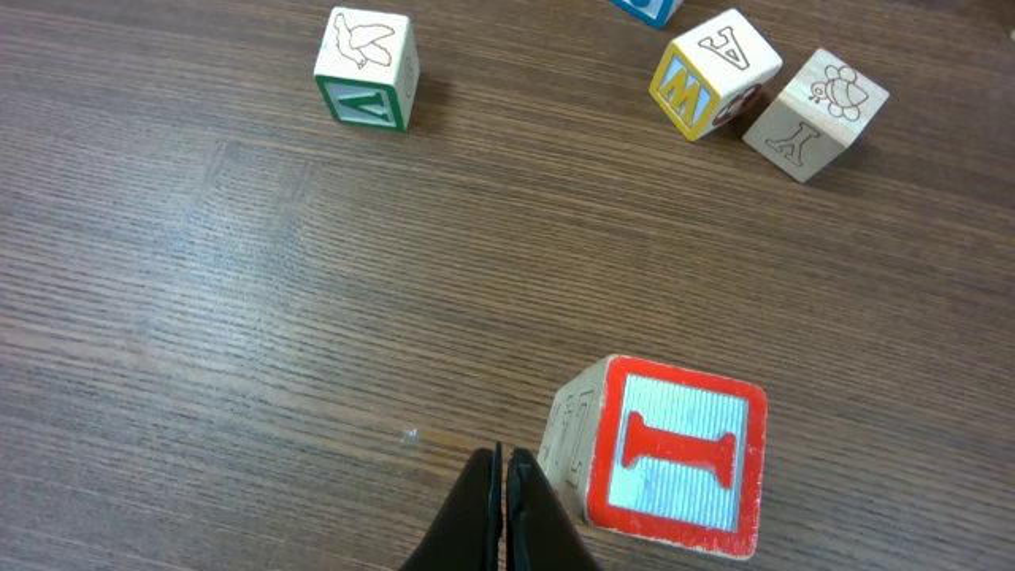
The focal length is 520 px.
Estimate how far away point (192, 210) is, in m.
0.197
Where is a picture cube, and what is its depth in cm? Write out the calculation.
Pixel: (817, 113)
Endpoints: (784, 89), (849, 145)
Size in pixels = √((849 - 784)² + (145 - 89)²) = 86 px
Actual size ≈ 3.0 cm
Distance = focal length · actual size / size in pixels = 520 · 3.0 / 86 = 18.1 cm
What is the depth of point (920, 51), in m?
0.228
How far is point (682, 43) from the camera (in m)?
0.187
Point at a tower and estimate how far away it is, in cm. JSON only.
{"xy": [673, 457], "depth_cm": 8.9}
